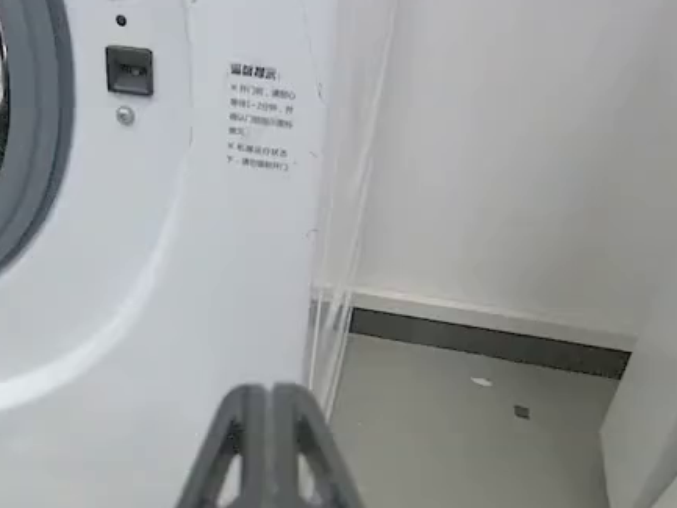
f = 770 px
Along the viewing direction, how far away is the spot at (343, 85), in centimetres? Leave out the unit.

39.1

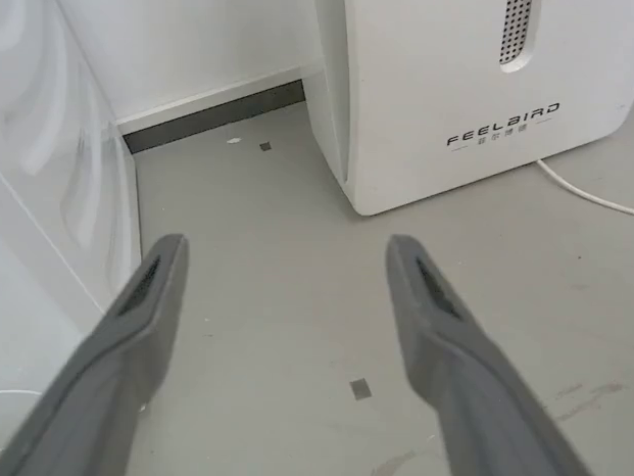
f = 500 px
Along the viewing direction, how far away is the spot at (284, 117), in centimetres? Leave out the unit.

87.7

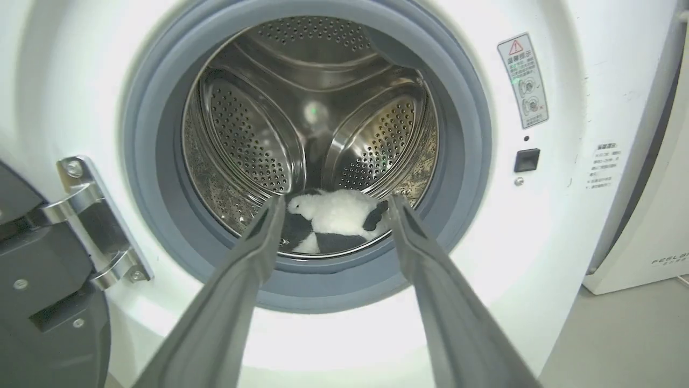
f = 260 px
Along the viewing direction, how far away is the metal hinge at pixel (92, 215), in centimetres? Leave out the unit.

23.9

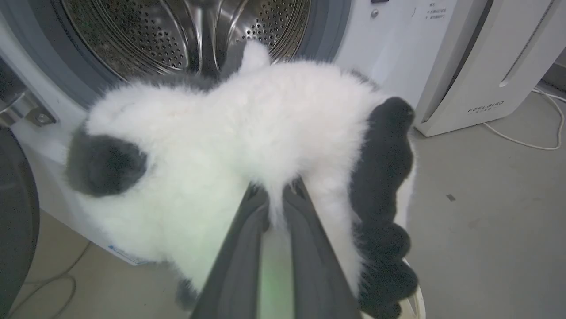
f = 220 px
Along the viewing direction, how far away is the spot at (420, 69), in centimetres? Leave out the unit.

30.1

